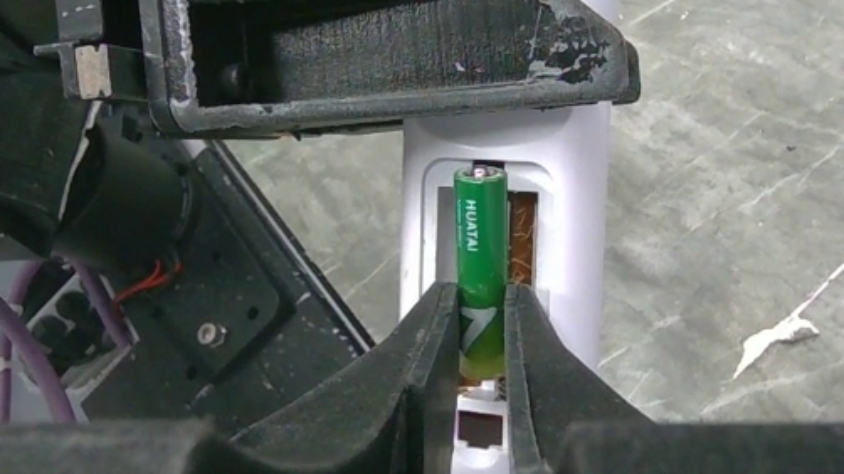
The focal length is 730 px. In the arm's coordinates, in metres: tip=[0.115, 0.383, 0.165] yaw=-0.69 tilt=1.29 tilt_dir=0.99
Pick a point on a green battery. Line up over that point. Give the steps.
Green battery: pixel (478, 189)
Where the gripper would land: (481, 298)
Error right in the picture ≈ 0.008 m
Error up in the picture ≈ 0.014 m
Picture right, in the arm's axes = (cos(yaw), sin(yaw)) = (cos(-0.69), sin(-0.69)) = (0.771, -0.637)
Picture up, in the arm's axes = (-sin(yaw), cos(yaw)) = (0.637, 0.771)
Move = error right × picture right + error up × picture up = 0.008 × (0.771, -0.637) + 0.014 × (0.637, 0.771) = (0.015, 0.006) m
Target = tip + move = (0.115, 0.383) + (0.015, 0.006) = (0.130, 0.389) m
Length of the move = √(0.015² + 0.006²) = 0.016 m
Lined up before the move (within 0.02 m)? 0.016 < 0.02, so yes
